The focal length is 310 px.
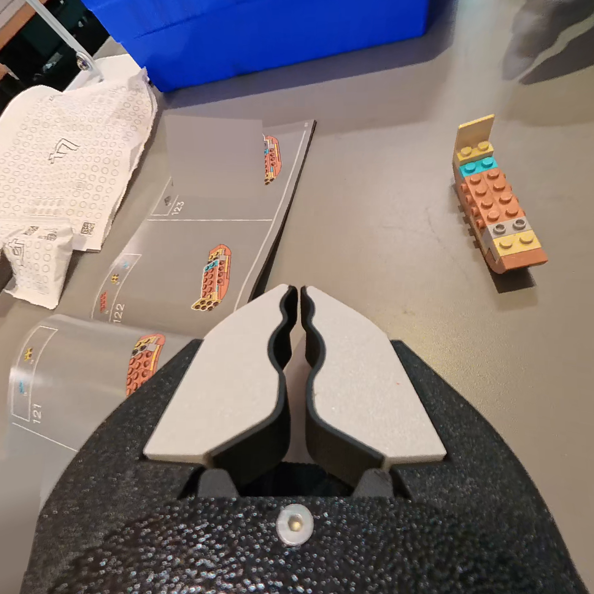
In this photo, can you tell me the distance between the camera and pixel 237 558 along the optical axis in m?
0.043

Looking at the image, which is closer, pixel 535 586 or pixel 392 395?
pixel 535 586

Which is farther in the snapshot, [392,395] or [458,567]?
[392,395]

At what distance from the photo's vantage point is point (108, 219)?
0.880 feet

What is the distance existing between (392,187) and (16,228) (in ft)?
1.007

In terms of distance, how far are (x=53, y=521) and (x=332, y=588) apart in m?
0.048

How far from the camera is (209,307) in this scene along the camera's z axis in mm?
181

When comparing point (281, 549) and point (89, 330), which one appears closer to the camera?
point (281, 549)

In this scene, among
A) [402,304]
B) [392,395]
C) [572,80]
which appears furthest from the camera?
[572,80]

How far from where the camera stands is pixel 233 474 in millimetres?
65

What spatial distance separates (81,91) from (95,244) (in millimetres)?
205

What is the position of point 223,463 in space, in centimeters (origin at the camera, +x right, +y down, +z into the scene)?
(-1.5, 3.5, 6.1)

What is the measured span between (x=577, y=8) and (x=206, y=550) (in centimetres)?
33.2

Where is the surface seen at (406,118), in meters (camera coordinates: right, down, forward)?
(0.073, -0.118, 0.213)

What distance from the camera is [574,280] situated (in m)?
0.136

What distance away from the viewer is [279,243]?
0.201 m

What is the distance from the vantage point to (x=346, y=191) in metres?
0.202

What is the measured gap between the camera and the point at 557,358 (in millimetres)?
125

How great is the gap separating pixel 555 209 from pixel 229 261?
0.177 metres

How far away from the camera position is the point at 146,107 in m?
0.315

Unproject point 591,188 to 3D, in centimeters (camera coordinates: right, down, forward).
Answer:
(14.4, -5.2, 15.2)

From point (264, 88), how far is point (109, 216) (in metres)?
0.176

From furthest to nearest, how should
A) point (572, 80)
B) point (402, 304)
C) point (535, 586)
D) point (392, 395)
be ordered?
point (572, 80) → point (402, 304) → point (392, 395) → point (535, 586)
